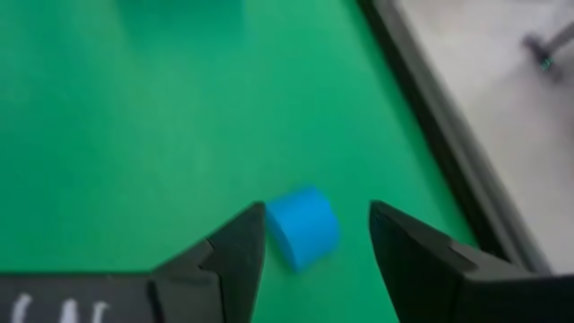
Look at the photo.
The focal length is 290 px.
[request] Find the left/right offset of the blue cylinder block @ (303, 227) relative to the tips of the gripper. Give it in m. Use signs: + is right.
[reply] -0.003
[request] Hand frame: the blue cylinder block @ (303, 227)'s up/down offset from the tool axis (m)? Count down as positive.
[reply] +0.028
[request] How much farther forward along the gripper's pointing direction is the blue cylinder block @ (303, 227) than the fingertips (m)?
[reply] 0.031
